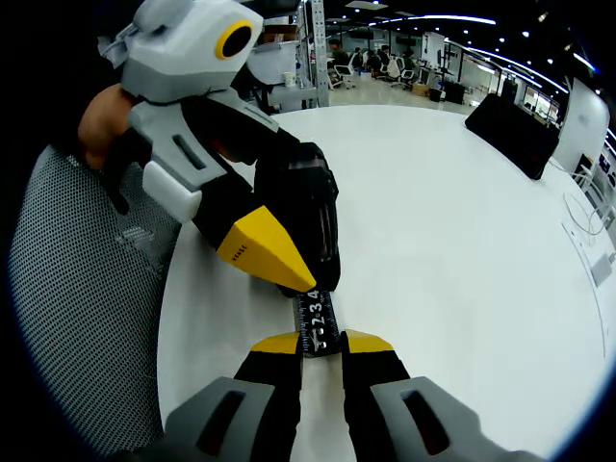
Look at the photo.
the surface at (479, 304) distance from viewpoint = 11.8 centimetres
the blade at (317, 320)-the surface at (341, 61) closer to camera = the blade at (317, 320)
proximity winner the surface at (410, 374) vs the surface at (460, 179) = the surface at (410, 374)
greater camera distance (the surface at (180, 285), the surface at (462, 367)) = the surface at (180, 285)
distance camera to the surface at (283, 348) = 8.3 centimetres
Distance (the surface at (462, 367), the blade at (317, 320)) = 11.2 centimetres
